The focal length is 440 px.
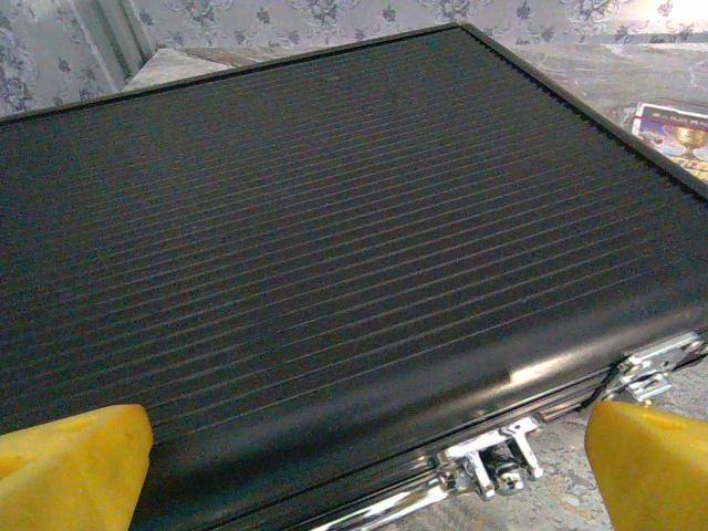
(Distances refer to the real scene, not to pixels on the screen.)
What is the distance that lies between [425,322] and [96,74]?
42.8 centimetres

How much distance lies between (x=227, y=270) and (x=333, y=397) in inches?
2.03

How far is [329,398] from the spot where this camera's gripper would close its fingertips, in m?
0.01

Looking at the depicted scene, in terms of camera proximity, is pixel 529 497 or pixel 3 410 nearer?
pixel 3 410

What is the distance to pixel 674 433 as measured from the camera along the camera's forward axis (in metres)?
0.07

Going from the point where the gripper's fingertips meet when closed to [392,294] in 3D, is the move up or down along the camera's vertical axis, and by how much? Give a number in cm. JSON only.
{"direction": "up", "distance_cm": 2.7}

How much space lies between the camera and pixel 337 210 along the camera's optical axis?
0.14 meters

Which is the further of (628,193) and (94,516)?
(628,193)

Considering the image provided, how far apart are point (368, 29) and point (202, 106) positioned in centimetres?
26.3

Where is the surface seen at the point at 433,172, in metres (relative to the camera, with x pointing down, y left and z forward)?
(-0.033, -0.026, 0.151)

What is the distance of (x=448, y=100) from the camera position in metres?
0.18

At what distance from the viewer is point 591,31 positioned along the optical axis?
14.79 inches

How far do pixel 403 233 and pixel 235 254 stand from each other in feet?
0.17

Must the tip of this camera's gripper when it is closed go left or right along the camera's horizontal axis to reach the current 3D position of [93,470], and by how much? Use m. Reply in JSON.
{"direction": "left", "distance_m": 0.049}

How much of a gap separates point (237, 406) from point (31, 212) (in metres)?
0.11

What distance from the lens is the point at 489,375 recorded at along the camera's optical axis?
0.343 ft

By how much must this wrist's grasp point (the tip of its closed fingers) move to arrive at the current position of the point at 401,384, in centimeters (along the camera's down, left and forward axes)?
(-0.7, -0.8, 0.9)

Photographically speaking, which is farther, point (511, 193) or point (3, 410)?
point (511, 193)

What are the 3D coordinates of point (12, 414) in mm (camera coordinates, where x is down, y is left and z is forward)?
(36, 84, 104)

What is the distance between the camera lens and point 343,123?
0.18 m

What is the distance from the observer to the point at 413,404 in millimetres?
101

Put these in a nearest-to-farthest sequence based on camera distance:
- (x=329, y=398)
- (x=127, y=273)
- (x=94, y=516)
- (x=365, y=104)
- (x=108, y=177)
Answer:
1. (x=94, y=516)
2. (x=329, y=398)
3. (x=127, y=273)
4. (x=108, y=177)
5. (x=365, y=104)

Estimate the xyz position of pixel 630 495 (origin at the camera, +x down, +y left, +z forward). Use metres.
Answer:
(0.042, -0.050, 0.080)

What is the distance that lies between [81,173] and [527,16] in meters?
0.37

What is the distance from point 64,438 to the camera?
76 mm

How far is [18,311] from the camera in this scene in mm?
124

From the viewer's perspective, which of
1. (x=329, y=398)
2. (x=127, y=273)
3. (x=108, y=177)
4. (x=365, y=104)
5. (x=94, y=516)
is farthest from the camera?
(x=365, y=104)
